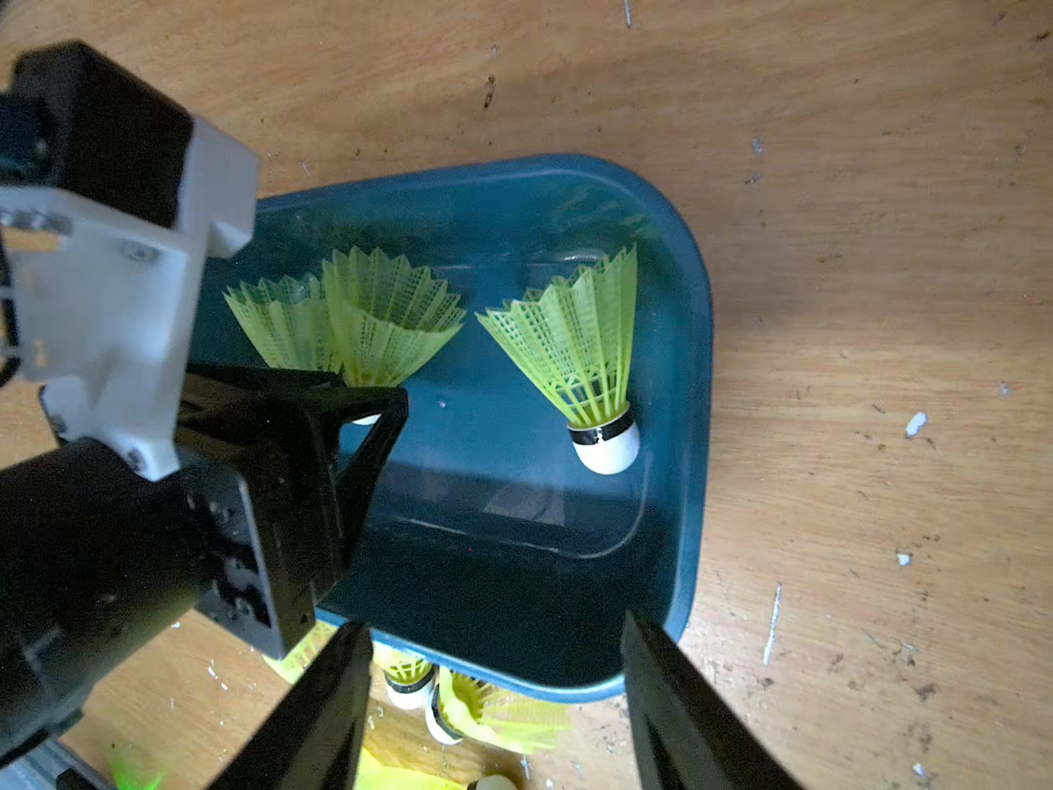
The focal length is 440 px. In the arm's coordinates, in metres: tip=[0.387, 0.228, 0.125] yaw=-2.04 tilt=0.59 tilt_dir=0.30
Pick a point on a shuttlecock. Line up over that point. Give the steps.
Shuttlecock: pixel (563, 330)
Where the gripper would land: (588, 503)
Offset right in the image ≈ -0.002 m
Offset up in the image ≈ 0.068 m
Image right, in the arm's axes = (cos(yaw), sin(yaw)) = (cos(-2.04), sin(-2.04)) = (-0.452, -0.892)
Image up, in the arm's axes = (-sin(yaw), cos(yaw)) = (0.892, -0.452)
Move = offset right * image right + offset up * image up = -0.002 * (-0.452, -0.892) + 0.068 * (0.892, -0.452) = (0.062, -0.029) m
New position = tip + move = (0.387, 0.228) + (0.062, -0.029) = (0.449, 0.199) m
Length of the move = sqrt(0.062^2 + (-0.029)^2) = 0.068 m
Already lined up (within 0.02 m)? 0.068 >= 0.02, so no
